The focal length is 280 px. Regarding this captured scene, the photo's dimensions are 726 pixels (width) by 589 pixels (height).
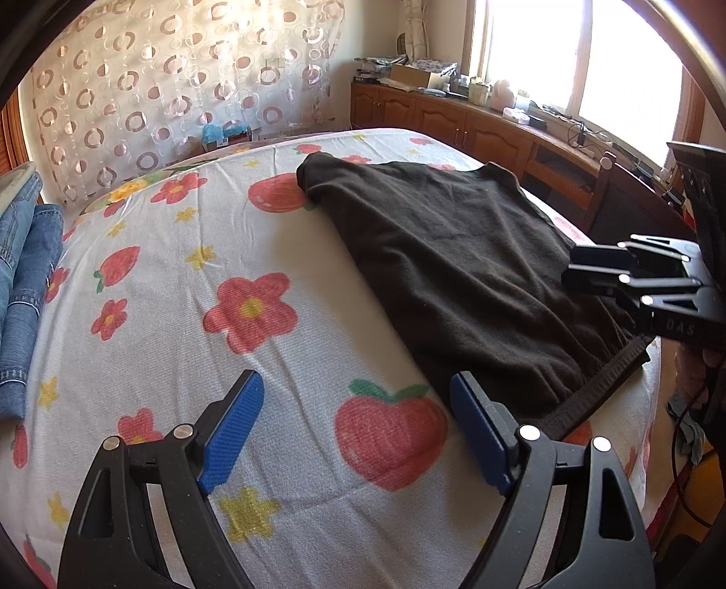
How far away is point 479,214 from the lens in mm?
196

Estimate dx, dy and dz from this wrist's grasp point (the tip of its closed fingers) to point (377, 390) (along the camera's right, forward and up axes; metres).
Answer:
(0.009, -0.015, -0.001)

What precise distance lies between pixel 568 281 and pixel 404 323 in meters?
0.121

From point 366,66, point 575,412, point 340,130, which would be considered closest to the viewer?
point 575,412

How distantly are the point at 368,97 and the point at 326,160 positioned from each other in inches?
71.11

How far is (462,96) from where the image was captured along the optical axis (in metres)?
1.204

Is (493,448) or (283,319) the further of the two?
(283,319)

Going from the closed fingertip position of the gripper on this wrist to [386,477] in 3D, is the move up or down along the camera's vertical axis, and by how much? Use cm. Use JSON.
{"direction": "down", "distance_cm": 3.0}

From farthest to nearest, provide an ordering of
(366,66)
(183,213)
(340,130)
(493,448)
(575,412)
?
(340,130) → (366,66) → (183,213) → (575,412) → (493,448)

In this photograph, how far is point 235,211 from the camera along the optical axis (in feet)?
0.651

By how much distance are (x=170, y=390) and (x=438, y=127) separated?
1.572 metres

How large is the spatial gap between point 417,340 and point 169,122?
1.912 metres

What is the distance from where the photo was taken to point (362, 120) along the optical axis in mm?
1648

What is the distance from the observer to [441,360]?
4.68 inches

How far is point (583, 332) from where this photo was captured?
127mm

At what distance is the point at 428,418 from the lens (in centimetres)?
10.8

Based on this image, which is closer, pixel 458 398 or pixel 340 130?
pixel 458 398

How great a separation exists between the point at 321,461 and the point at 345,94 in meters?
2.154

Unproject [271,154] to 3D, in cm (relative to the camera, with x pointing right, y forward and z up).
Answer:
(-9.7, 27.8, 17.3)

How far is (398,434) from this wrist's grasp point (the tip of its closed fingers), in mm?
36

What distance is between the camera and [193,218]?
19.4 cm

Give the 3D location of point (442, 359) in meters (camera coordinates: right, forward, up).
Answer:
(0.038, 0.119, -0.023)

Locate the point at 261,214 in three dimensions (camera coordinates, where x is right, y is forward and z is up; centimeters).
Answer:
(-7.1, 19.6, 6.9)

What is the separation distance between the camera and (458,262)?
15.3 centimetres

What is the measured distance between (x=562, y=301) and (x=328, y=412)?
0.497ft

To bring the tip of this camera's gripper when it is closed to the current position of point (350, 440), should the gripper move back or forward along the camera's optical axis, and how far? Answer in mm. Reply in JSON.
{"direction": "back", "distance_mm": 29}

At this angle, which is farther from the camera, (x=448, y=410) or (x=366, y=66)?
(x=366, y=66)
